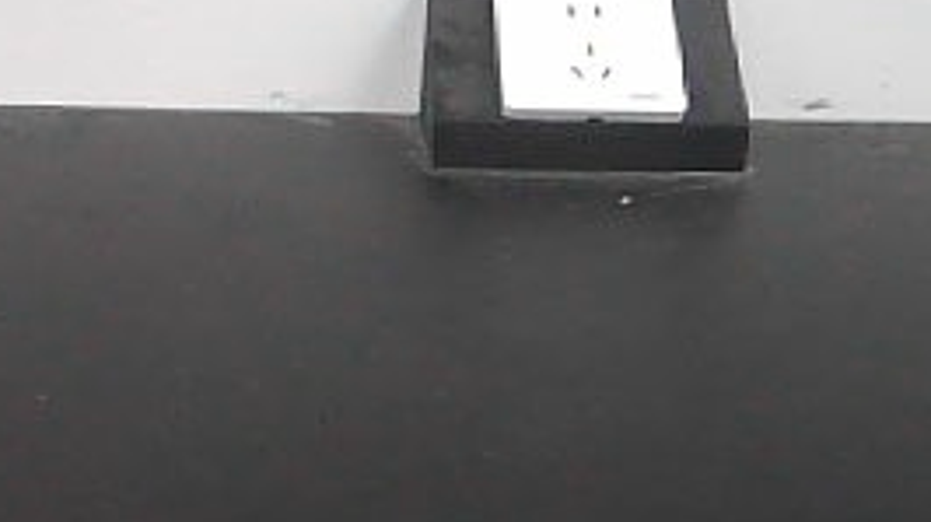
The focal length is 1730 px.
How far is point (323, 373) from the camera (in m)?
0.589
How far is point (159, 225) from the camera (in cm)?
71.1
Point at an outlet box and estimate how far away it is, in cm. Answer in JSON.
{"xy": [589, 40], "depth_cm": 80.4}
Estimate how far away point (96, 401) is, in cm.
56.4
